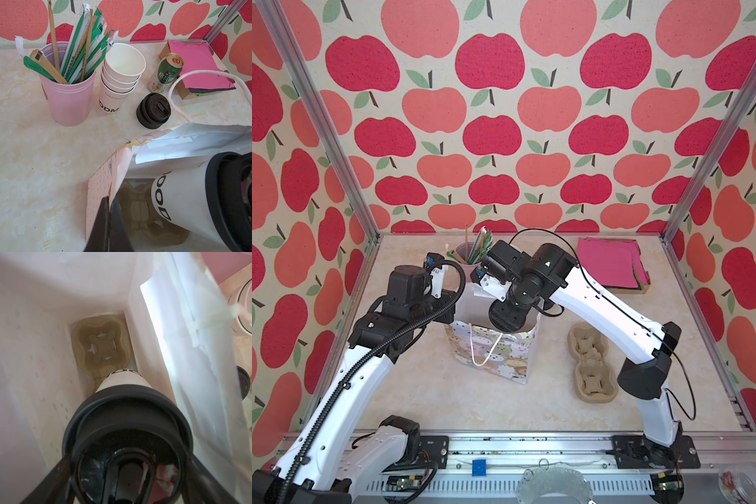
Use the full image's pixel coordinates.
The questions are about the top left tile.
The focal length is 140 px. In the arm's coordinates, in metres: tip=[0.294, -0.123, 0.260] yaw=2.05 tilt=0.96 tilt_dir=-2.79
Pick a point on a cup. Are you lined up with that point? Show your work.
Cup: pixel (183, 196)
Where the gripper would land, going straight down: (86, 202)
Error right in the picture ~ 0.095 m
Error up in the picture ~ 0.005 m
Picture right, in the arm's axes = (cos(yaw), sin(yaw)) = (cos(2.05), sin(2.05)) = (-0.461, 0.887)
Picture up, in the arm's axes = (-sin(yaw), cos(yaw)) = (-0.887, -0.461)
Move = error right * picture right + error up * picture up = 0.095 * (-0.461, 0.887) + 0.005 * (-0.887, -0.461) = (-0.048, 0.082) m
Goal = tip + move = (0.294, -0.123) + (-0.048, 0.082) = (0.246, -0.041) m
Length of the move = sqrt((-0.048)**2 + 0.082**2) = 0.095 m
Lined up (within 0.02 m)? 0.095 >= 0.02, so no
